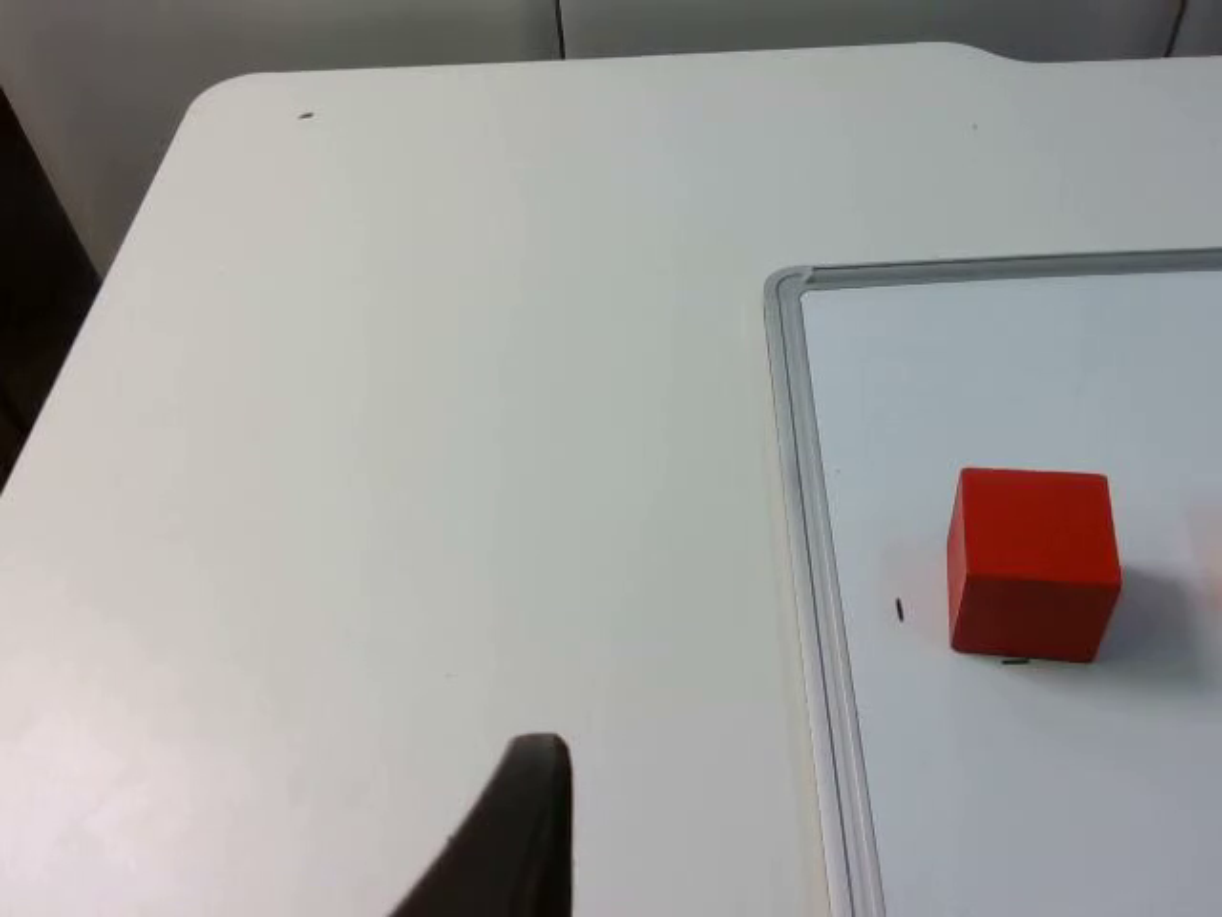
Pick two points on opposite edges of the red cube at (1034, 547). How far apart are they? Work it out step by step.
Physical size ≈ 6.6 cm
Edge pixels: (1029, 655), (1038, 472)
Size in pixels = √((1038 - 1029)² + (655 - 472)²) = 183 px
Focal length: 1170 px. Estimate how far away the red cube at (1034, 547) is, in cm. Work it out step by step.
Depth = focal length · physical size / size in pixels = 1170 · 6.6 / 183 = 42.2 cm
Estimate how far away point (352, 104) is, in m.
0.73
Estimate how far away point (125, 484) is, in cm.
52.1
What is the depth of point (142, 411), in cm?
55.2
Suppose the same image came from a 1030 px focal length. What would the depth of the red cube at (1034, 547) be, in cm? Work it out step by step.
Depth = focal length · physical size / size in pixels = 1030 · 6.6 / 183 = 37.1 cm
